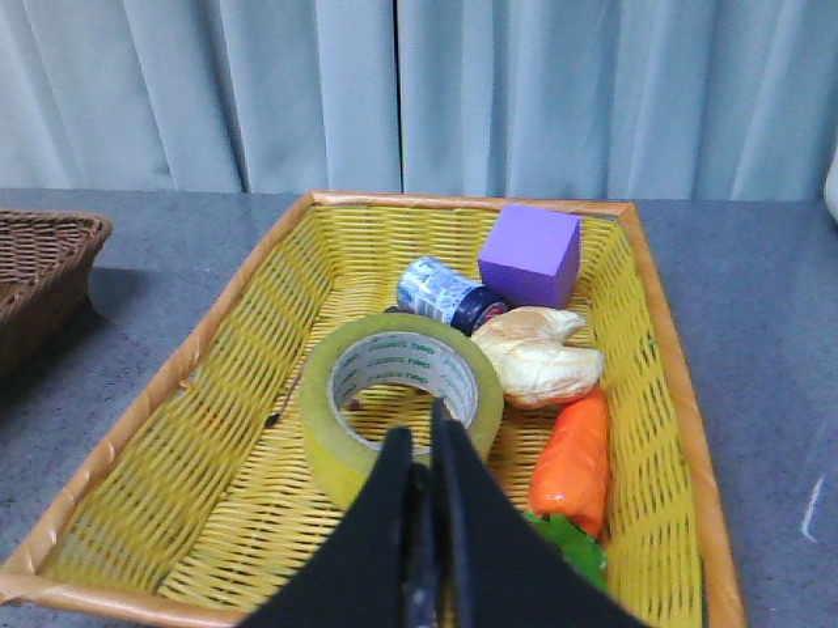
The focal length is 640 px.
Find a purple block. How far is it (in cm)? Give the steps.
Position in the image: (529, 255)
Endpoints: (484, 248), (579, 266)
Span in the image = √((579 − 484)² + (266 − 248)²) = 97 px
Physical span ≈ 7.8 cm
Depth = focal length × physical span ÷ span in the image = 640 × 7.8 ÷ 97 = 51.5 cm
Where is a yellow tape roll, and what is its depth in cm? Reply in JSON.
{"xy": [400, 394], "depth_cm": 44.8}
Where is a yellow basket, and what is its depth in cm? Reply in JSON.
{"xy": [198, 432], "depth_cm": 37.5}
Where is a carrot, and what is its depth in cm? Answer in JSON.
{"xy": [575, 459], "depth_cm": 32.9}
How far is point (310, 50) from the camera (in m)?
0.70
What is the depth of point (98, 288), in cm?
60.0
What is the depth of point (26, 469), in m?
0.40
